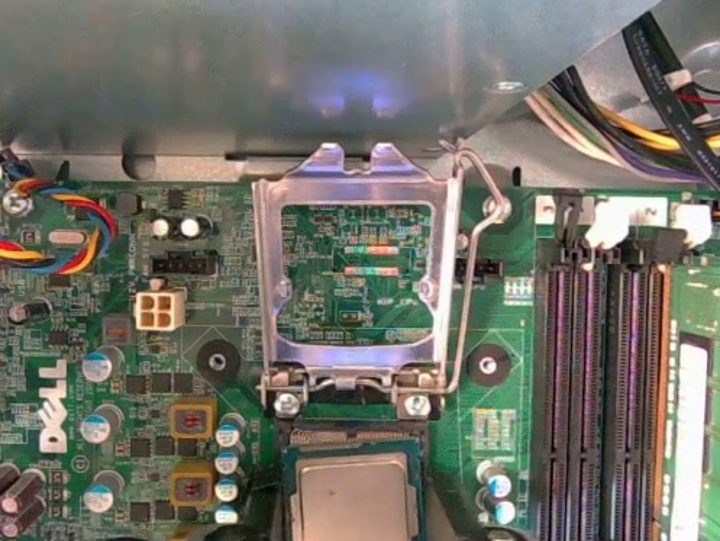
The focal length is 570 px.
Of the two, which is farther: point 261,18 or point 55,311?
point 55,311

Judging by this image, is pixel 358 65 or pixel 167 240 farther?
pixel 167 240

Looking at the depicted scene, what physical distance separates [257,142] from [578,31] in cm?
9.2

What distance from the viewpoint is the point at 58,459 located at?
0.155m

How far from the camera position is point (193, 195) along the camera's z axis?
15.5 cm

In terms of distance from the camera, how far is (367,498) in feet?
0.497

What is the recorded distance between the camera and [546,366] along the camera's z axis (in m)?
0.161

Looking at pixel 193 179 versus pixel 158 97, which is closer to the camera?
pixel 158 97

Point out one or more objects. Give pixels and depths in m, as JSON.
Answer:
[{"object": "motherboard", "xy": [510, 345], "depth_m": 0.163}, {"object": "cpu", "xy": [357, 511], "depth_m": 0.151}]

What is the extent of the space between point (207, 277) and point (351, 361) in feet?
0.149

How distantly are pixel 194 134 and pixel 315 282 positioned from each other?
0.052 m

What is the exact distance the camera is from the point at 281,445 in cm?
15.5

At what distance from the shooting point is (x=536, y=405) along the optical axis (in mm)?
163

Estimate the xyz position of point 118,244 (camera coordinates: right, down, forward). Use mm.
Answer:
(-67, -7, 154)

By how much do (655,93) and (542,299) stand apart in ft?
0.195

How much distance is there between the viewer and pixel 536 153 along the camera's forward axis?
0.559ft

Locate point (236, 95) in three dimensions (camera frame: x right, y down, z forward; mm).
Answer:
(-21, -30, 96)

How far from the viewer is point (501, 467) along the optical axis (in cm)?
16.4
